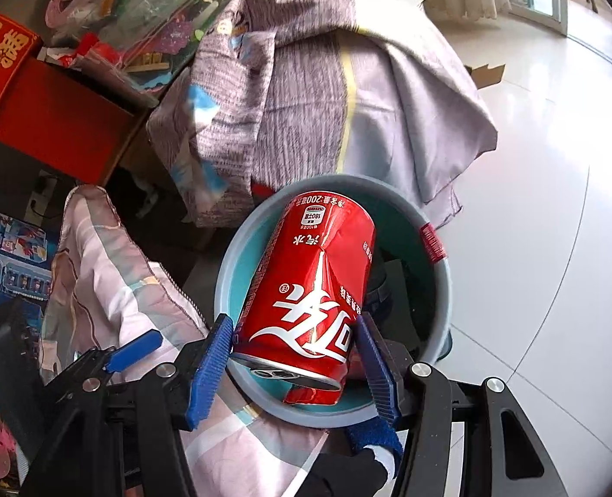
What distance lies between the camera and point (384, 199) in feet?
0.751

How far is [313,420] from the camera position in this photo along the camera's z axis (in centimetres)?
19.1

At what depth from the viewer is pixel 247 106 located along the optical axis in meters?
0.260

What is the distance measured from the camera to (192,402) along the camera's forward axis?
2.42 inches

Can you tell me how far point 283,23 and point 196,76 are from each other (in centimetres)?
13.8

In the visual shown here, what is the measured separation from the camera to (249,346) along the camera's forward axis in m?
0.098

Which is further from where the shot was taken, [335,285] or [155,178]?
[155,178]

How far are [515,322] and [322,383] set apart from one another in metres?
0.596

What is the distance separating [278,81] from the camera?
0.853 ft

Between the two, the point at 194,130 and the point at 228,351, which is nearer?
the point at 228,351

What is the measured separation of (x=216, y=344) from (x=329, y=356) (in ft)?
0.144

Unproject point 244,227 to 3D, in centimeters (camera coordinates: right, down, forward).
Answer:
(-6.8, -2.4, 29.0)

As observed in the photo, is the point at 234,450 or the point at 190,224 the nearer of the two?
the point at 234,450

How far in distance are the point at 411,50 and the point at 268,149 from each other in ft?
0.751

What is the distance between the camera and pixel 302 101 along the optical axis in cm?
25.7

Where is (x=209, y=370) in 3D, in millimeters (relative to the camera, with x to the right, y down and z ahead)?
(-33, 42, 81)

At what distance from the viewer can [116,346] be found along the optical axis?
26.5 cm

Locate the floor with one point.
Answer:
(558,168)
